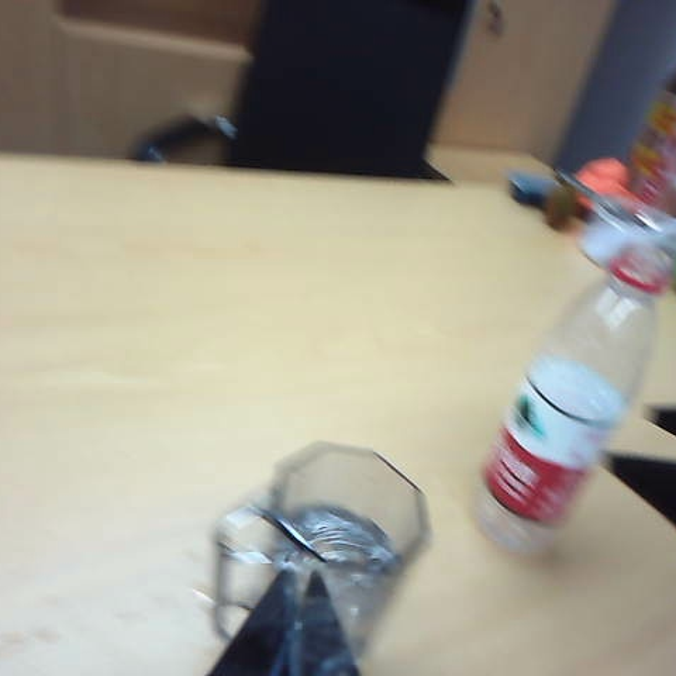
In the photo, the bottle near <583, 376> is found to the right of the gripper.
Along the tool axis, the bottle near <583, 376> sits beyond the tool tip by 10.9 in.
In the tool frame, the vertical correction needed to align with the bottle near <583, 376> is 5.4 in down.
